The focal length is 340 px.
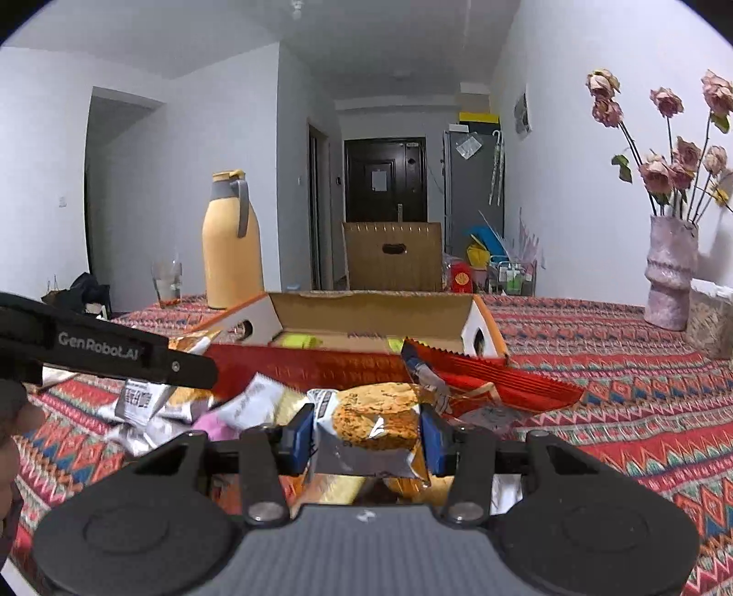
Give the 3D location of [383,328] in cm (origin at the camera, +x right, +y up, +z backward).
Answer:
(2.3, 0.4, -50.8)

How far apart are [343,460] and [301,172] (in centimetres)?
356.6

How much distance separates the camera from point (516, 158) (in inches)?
87.70

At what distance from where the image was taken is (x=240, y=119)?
2491 millimetres

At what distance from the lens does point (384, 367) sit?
282mm

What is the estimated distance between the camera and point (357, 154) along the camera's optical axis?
447.9 cm

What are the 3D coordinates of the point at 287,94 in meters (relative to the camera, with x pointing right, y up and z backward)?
(-0.755, 2.220, -2.583)

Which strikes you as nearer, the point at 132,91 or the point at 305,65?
the point at 132,91

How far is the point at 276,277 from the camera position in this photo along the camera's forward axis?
9.643 feet

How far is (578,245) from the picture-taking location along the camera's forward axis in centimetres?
127.6

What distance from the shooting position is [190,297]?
84.0cm

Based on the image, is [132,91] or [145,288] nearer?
[132,91]

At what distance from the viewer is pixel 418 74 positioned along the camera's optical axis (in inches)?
123.28

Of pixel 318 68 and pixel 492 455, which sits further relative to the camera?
pixel 318 68

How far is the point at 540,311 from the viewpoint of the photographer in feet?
2.091

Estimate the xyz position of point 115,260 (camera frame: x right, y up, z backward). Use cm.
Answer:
(-297.7, 83.5, -315.0)

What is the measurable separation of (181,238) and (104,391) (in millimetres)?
3179

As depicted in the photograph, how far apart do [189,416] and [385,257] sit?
3.595 feet

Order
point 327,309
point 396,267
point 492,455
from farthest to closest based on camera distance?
point 396,267 > point 327,309 > point 492,455

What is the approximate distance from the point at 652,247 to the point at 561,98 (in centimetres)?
122.1

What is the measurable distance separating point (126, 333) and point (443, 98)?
16.238ft

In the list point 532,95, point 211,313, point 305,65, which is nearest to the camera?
point 211,313

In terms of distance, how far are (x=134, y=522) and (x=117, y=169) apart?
14.298ft
